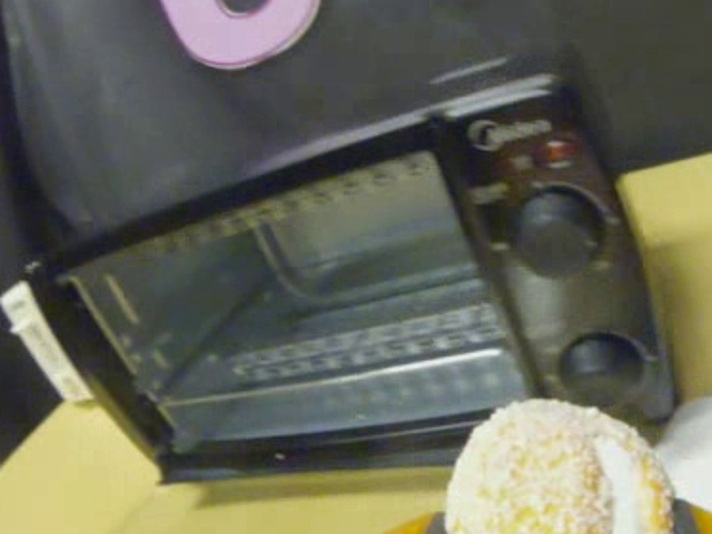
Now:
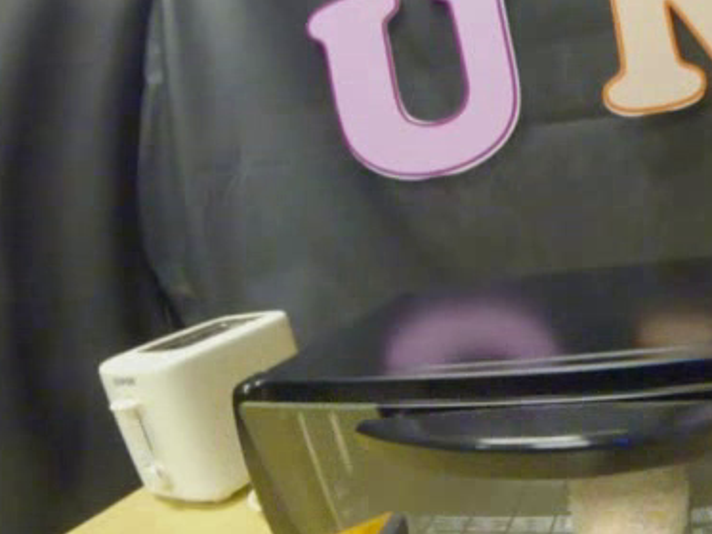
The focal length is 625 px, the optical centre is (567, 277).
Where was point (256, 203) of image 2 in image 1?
[122, 124]
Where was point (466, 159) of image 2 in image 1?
[285, 36]
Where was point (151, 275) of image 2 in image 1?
[55, 213]
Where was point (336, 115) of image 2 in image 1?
[171, 27]
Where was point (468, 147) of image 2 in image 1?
[284, 26]
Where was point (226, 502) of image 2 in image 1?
hidden
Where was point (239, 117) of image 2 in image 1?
[92, 53]
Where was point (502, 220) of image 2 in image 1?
[324, 89]
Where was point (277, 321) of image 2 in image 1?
hidden
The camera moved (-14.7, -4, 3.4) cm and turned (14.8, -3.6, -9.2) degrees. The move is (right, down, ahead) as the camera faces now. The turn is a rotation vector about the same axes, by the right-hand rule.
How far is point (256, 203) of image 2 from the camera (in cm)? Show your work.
Match in image 1: (122, 124)
Lens distortion: too large to triangulate
Depth ~ 79.7 cm
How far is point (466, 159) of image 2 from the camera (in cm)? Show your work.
Match in image 1: (285, 36)
Lens distortion: too large to triangulate
Depth ~ 72.6 cm
